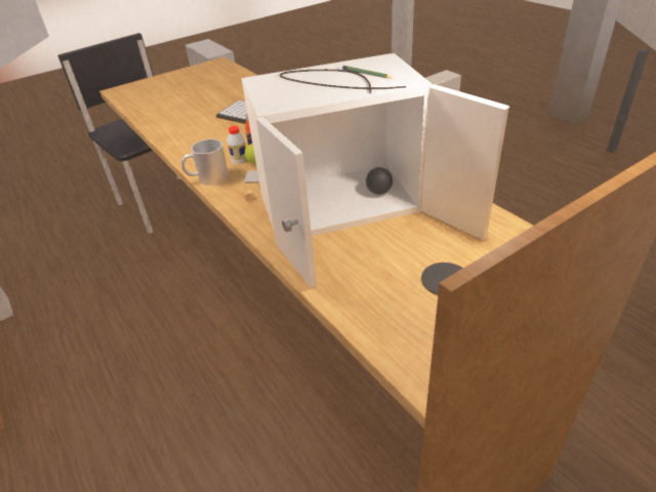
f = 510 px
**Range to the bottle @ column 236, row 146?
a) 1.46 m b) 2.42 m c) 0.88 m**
a) 1.46 m

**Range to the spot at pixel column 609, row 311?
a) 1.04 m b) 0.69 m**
a) 1.04 m

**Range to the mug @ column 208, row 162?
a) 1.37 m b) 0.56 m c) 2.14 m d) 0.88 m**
a) 1.37 m

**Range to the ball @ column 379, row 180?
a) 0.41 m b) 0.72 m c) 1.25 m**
c) 1.25 m

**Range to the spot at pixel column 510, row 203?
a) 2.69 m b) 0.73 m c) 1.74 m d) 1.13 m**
a) 2.69 m

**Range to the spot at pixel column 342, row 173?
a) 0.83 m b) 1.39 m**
b) 1.39 m

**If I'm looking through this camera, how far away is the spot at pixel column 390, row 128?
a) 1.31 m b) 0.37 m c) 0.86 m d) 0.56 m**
a) 1.31 m

